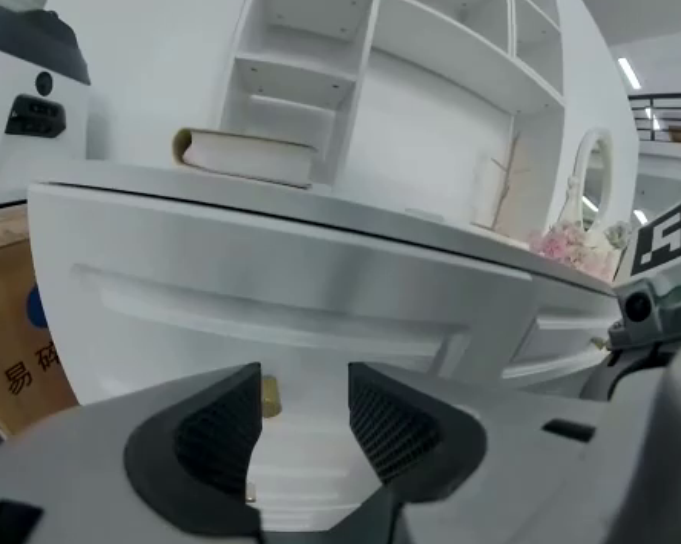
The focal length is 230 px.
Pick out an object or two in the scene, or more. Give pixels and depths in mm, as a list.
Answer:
- worktop [318,210]: 125 mm
- drawer [270,304]: 133 mm

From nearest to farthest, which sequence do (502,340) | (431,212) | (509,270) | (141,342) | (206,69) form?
1. (141,342)
2. (509,270)
3. (502,340)
4. (206,69)
5. (431,212)

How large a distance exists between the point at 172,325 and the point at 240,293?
0.178ft

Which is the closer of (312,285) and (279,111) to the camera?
(312,285)

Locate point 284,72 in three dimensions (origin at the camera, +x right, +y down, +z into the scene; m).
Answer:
(-0.108, -0.435, 0.392)

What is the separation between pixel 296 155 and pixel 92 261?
213 mm

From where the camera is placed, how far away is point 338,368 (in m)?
0.160

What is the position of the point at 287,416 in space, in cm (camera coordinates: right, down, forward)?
(-3.9, 11.8, 16.9)

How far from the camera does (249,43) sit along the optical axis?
364 millimetres

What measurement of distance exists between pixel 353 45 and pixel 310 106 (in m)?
0.235

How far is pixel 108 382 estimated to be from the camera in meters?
0.130

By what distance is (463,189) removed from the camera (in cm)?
80.9

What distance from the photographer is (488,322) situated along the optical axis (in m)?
0.176

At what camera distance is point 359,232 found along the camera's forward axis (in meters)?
0.136

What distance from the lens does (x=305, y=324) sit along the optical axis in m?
0.143

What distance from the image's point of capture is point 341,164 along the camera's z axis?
1.515ft

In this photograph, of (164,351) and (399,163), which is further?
(399,163)

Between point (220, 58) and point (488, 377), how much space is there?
0.938 meters
